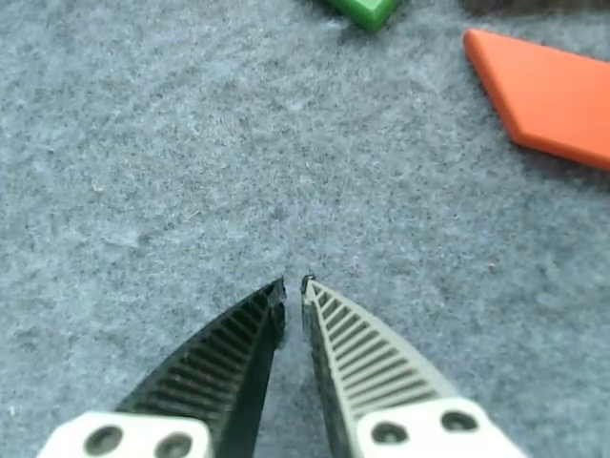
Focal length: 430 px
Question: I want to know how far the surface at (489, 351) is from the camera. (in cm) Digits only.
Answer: 12.1

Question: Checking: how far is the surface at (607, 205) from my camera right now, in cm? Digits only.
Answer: 11.7

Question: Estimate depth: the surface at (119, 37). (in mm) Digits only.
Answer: 148

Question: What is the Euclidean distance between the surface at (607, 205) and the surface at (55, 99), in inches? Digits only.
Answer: 7.0

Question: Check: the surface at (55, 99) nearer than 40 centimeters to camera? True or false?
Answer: True.

